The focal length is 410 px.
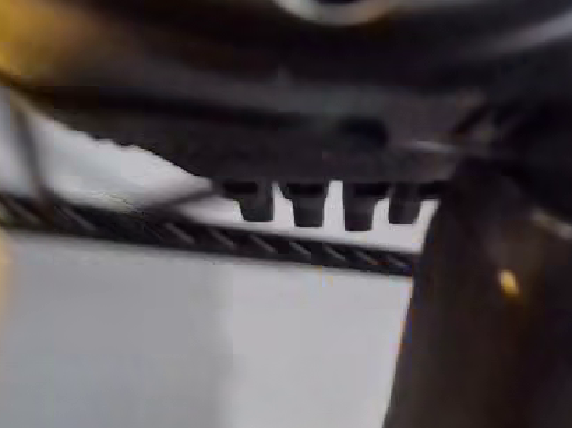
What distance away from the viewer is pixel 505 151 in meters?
0.051

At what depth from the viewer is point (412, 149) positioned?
0.058 meters

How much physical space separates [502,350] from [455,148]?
0.088 feet

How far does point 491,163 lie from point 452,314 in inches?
0.78

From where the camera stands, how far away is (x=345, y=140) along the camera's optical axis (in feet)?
0.194

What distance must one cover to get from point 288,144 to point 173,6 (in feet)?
0.069

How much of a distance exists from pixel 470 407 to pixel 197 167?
0.171 ft

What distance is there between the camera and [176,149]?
0.215 ft

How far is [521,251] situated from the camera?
43mm

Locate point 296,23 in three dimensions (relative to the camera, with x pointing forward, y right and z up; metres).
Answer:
(0.047, 0.001, 0.020)

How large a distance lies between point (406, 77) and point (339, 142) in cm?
1.4

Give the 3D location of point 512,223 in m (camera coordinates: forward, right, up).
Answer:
(0.045, 0.025, -0.001)

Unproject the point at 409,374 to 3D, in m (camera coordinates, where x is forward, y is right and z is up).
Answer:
(0.056, 0.017, -0.023)

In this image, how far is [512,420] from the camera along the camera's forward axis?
40 millimetres

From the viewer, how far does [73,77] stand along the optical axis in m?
0.055

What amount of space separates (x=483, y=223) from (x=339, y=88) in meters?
0.024

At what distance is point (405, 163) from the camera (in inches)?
2.45

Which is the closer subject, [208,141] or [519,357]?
[519,357]

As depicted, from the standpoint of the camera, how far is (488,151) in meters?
0.053
